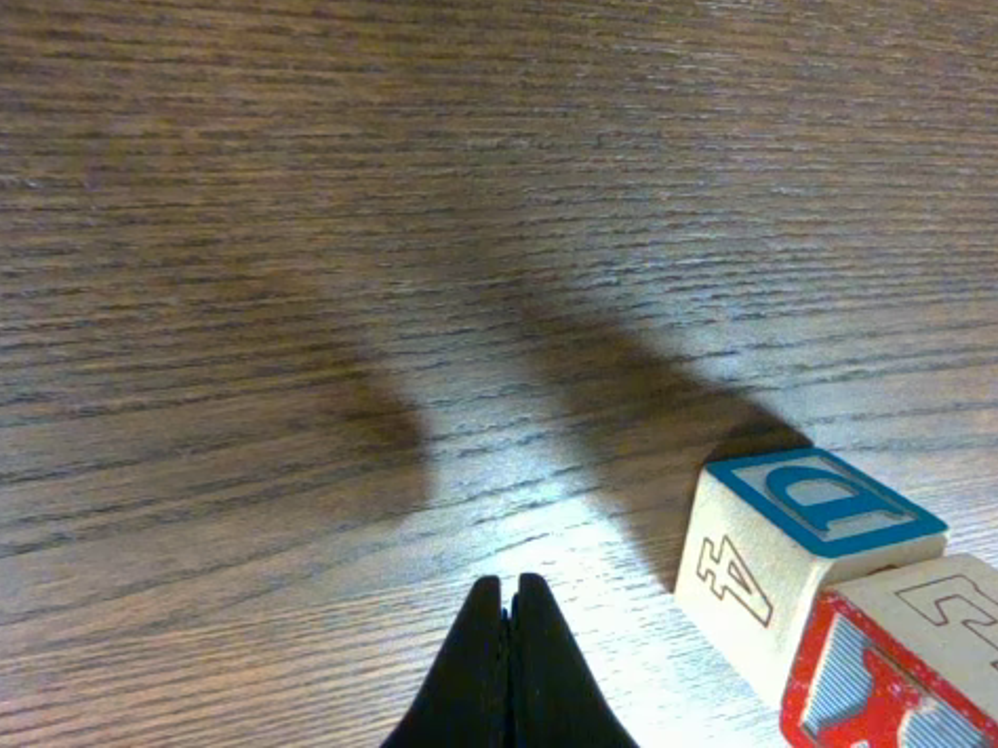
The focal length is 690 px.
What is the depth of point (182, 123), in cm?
7.5
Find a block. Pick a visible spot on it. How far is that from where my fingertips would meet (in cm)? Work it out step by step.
Where the fingertips would meet: pixel (508, 612), depth: about 9.5 cm
Block: pixel (801, 525), depth: about 10.8 cm
Ahead = object depth - fingertip depth = 10.8 - 9.5 = 1.3 cm
Right of the fingertips: about 4.6 cm
Down from the fingertips: about -0.9 cm
Distance = sqrt(ahead^2 + right^2 + down^2) = sqrt(1.3^2 + 4.6^2 + (-0.9)^2) = 4.9 cm
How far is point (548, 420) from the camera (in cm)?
10.8
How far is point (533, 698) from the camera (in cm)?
6.4
